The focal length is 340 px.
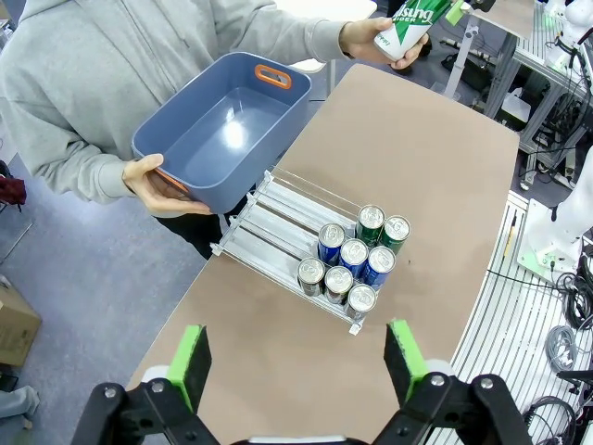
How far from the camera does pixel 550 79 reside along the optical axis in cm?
126.9

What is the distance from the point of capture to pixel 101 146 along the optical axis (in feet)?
1.878

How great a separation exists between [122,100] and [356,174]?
0.571 metres

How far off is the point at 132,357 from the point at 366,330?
4.554 ft

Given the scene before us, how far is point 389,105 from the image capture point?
3.054 ft

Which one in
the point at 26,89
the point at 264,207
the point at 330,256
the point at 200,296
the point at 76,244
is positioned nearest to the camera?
the point at 26,89

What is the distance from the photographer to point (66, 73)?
1.379 ft

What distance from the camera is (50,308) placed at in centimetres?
162.6

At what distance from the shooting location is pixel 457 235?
754 mm

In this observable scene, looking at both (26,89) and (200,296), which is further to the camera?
(200,296)

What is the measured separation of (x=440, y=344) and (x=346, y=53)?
622mm

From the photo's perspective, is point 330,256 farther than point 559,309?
No

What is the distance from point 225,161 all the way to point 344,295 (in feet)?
1.083

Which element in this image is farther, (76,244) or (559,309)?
(76,244)

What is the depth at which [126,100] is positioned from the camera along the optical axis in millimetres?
527

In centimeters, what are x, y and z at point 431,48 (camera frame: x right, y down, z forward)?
(112.6, -147.9, 238.2)

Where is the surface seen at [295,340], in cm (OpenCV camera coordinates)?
(-0.5, 24.6, 68.1)

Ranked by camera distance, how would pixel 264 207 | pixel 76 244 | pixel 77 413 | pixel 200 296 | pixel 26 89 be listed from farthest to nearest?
1. pixel 76 244
2. pixel 77 413
3. pixel 264 207
4. pixel 200 296
5. pixel 26 89

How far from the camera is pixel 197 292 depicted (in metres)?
0.735

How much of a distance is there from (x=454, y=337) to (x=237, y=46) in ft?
2.623

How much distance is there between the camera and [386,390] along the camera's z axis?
0.624 metres

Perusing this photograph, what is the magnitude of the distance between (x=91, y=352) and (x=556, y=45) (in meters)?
2.974

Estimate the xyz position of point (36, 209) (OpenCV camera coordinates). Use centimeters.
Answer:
(-193.2, -10.9, 193.7)
